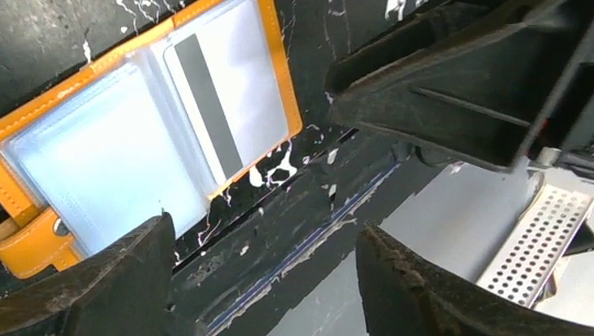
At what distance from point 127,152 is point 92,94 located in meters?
0.03

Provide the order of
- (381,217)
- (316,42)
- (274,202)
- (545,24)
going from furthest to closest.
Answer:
(381,217), (274,202), (316,42), (545,24)

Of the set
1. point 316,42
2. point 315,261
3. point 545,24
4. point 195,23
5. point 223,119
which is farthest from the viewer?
point 315,261

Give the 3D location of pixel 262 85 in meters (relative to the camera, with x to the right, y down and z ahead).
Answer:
(-0.019, -0.045, 0.259)

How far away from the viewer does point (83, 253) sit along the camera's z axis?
20.7cm

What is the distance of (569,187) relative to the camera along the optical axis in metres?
0.89

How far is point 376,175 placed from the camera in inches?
16.33

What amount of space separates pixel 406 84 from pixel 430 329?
14.1cm

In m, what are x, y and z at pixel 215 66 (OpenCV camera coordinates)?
(-0.040, -0.049, 0.229)

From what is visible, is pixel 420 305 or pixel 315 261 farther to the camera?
pixel 315 261

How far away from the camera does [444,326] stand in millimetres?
70

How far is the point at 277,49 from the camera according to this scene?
260 millimetres

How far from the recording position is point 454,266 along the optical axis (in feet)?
2.27

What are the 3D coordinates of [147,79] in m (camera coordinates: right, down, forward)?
(-0.065, -0.039, 0.204)

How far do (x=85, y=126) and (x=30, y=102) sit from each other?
0.072 feet

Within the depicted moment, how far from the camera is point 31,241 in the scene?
18.6 cm

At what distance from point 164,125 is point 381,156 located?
23.2cm

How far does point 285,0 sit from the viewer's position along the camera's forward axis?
260 mm

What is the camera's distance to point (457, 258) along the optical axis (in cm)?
68.7

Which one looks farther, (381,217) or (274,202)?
(381,217)

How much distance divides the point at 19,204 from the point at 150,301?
107mm

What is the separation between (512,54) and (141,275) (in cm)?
16.3
